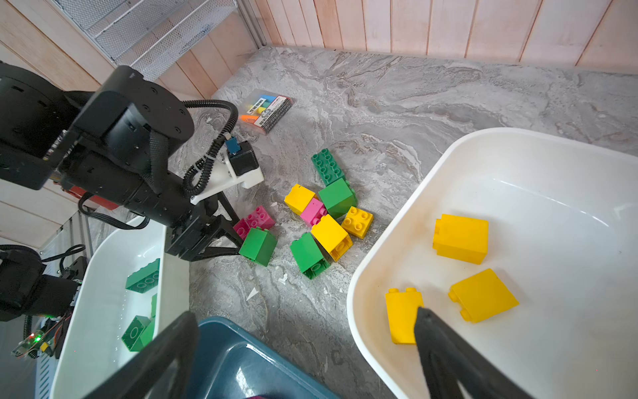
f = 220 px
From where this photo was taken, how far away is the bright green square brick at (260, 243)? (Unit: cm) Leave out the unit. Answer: 30.5
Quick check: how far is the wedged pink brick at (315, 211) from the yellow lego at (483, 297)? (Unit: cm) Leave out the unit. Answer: 18.7
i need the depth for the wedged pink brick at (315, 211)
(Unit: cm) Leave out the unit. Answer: 29.7
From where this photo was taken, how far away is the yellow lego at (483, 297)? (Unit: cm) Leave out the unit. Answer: 19.9
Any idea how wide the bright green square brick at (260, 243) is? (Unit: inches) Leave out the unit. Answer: 1.7
